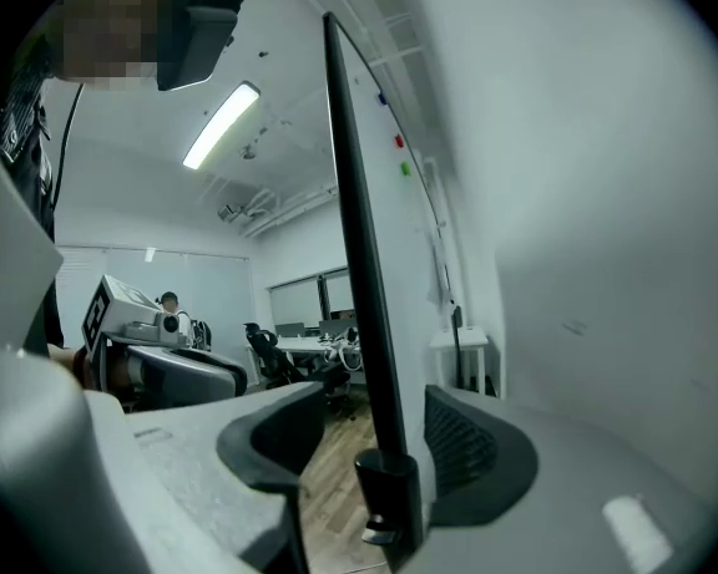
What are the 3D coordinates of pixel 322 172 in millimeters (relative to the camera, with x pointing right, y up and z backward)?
(-631, 1900, -2850)

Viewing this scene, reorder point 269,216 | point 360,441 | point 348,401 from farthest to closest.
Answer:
1. point 269,216
2. point 348,401
3. point 360,441

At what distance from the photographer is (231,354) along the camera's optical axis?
3029 millimetres

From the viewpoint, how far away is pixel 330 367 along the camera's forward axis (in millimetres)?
1952

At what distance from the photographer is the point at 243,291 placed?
347.8 centimetres

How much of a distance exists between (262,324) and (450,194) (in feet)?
13.391

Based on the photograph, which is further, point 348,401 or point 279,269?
point 279,269

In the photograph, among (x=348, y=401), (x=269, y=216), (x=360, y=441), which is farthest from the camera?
(x=269, y=216)

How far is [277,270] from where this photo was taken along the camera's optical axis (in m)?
3.633

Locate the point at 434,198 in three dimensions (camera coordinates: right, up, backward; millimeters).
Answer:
(965, 1165, -2209)

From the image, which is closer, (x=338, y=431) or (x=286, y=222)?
(x=338, y=431)

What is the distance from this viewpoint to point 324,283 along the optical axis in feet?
10.424

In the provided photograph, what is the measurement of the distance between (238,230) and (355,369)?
3.552 metres

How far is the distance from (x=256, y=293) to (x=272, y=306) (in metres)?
0.443

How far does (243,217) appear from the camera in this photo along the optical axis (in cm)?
330.4

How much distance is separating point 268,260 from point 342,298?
1.915m

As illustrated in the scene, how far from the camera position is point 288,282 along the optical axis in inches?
136.51

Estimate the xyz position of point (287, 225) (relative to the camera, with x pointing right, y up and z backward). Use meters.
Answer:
(-1.388, 1.176, -3.458)

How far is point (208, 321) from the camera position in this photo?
2.787m

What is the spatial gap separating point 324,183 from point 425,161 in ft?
4.736

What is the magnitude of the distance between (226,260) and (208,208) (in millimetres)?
1048

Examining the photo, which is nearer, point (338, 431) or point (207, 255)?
point (338, 431)

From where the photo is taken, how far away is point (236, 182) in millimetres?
2727
